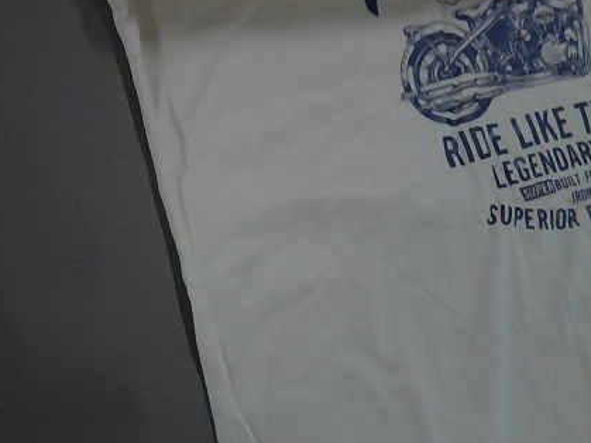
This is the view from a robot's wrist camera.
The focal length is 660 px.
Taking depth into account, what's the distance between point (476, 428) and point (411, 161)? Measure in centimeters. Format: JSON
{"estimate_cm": 12.3}
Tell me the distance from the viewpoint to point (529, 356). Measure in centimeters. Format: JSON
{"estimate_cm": 30.4}
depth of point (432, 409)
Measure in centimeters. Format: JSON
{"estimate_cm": 29.2}
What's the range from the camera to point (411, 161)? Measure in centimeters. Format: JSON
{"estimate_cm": 31.0}
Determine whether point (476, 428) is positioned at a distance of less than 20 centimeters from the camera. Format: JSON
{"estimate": false}
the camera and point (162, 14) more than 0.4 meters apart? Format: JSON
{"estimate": false}
